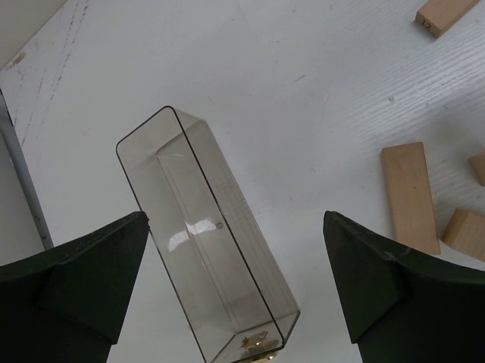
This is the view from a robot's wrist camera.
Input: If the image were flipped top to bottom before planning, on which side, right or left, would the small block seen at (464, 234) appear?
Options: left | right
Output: right
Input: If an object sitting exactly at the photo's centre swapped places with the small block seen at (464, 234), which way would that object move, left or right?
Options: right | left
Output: right
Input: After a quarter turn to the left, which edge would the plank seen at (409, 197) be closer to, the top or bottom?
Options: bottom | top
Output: top
